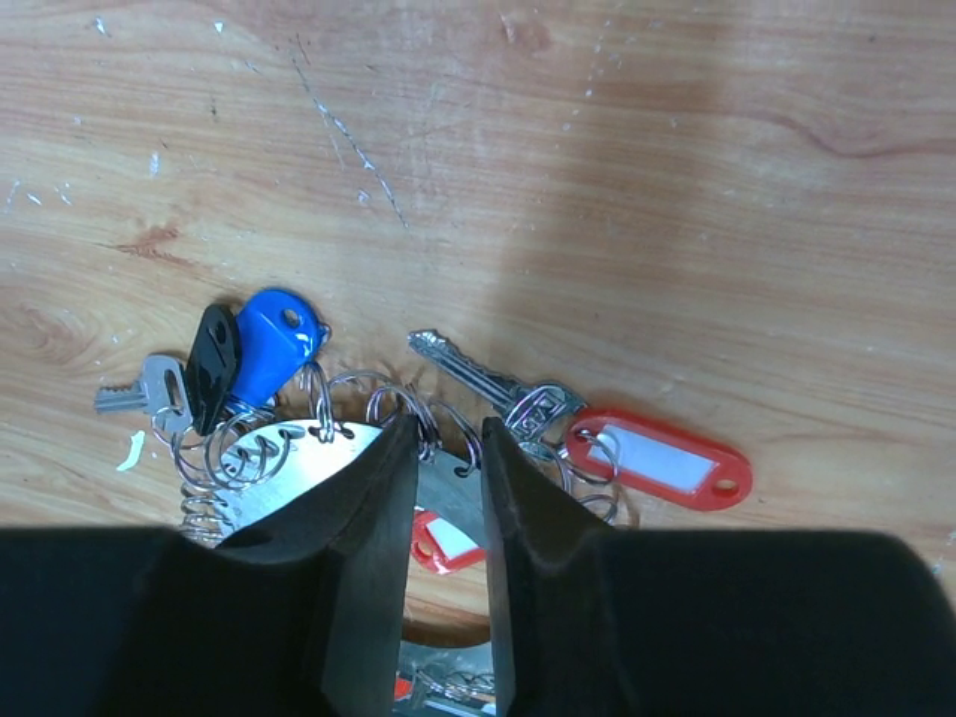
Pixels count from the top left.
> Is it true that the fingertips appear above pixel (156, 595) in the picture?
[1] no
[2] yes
[2]
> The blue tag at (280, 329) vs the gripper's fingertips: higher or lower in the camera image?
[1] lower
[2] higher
[2]
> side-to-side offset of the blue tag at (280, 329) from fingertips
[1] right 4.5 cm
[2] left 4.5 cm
[2]
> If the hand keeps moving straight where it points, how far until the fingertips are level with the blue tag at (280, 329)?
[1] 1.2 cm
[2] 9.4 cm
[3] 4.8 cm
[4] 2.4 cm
[4]
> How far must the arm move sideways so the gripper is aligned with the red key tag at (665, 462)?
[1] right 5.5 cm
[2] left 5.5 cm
[1]
